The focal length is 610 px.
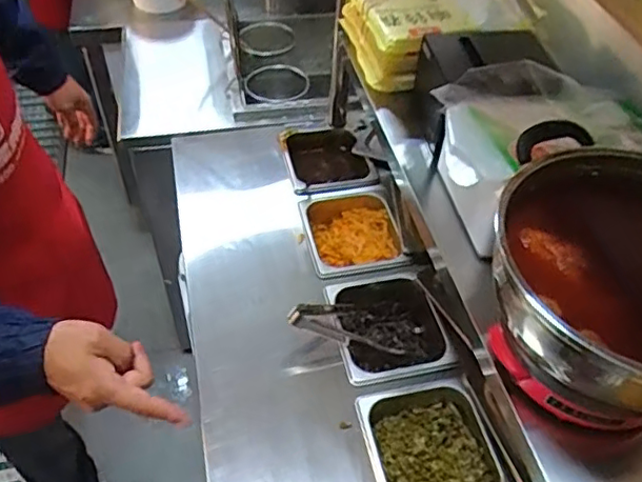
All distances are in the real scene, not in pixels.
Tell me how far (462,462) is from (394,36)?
22.89 inches

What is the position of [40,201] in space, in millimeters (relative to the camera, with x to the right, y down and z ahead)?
(-368, -52, 803)

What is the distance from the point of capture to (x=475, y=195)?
0.670 m

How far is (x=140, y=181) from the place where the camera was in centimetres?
133.0

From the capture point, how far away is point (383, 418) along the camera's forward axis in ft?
2.669

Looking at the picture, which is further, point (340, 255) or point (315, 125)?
point (315, 125)

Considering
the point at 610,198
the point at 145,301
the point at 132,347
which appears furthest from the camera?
the point at 145,301

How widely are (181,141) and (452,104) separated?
609 mm

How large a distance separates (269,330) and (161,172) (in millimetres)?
533

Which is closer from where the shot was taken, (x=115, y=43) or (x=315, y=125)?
(x=315, y=125)

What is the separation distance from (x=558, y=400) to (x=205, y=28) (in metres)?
1.210

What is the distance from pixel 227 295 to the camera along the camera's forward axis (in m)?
0.924

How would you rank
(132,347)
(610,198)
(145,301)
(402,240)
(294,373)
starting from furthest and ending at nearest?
(145,301) > (402,240) > (294,373) > (610,198) > (132,347)

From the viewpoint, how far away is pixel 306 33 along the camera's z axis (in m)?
1.373

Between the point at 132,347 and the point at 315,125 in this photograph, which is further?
the point at 315,125

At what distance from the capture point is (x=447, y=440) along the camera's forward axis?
813 millimetres

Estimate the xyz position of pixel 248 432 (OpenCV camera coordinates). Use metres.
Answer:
(-0.091, 0.240, 0.769)

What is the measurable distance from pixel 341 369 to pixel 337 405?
92 millimetres

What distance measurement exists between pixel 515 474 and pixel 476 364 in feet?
0.468

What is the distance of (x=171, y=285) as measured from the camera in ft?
4.765

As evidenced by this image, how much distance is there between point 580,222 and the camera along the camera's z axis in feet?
2.101

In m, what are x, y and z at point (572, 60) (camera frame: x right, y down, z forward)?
(0.378, -0.272, 0.922)

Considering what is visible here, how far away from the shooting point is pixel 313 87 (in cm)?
127.8
